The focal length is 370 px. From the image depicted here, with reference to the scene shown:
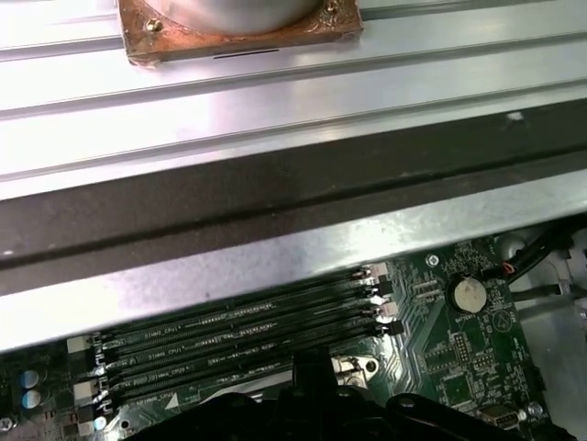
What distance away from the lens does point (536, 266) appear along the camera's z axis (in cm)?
24.2

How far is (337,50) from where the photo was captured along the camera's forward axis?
0.255m

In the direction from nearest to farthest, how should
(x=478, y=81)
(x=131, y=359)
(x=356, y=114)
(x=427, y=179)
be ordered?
(x=427, y=179) < (x=131, y=359) < (x=356, y=114) < (x=478, y=81)

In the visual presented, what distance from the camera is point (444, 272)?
0.212 meters

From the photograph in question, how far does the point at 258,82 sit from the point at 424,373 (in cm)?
20.5

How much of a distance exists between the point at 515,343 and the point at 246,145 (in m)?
0.201

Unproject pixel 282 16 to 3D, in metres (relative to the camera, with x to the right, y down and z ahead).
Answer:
(-0.006, -0.134, 0.234)

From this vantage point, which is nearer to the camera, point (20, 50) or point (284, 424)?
point (284, 424)

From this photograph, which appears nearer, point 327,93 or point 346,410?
point 346,410

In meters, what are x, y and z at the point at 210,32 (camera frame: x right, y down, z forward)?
(-0.052, -0.123, 0.233)

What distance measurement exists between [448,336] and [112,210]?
0.205 m

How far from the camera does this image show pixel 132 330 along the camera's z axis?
17.5 cm

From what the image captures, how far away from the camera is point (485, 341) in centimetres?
20.8

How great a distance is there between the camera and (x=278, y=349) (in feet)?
0.619

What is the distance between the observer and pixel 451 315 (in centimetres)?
20.8

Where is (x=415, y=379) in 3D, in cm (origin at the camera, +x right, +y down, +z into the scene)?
(6.8, 8.5, 19.8)

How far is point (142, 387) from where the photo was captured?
0.177 metres

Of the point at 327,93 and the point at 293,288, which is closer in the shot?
the point at 293,288

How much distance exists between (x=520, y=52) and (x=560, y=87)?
0.133 feet

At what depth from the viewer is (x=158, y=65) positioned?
232 mm

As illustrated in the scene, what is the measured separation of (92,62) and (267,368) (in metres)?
0.213

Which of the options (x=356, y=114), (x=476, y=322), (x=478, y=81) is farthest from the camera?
(x=478, y=81)

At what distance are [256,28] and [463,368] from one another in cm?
24.2
